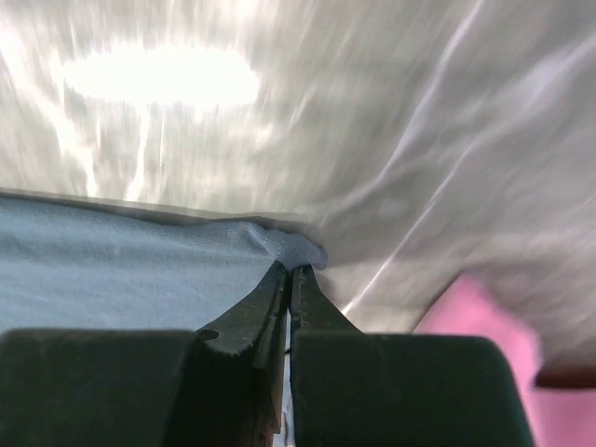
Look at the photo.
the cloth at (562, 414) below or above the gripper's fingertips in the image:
below
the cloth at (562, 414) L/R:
right
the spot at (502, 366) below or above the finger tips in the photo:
below
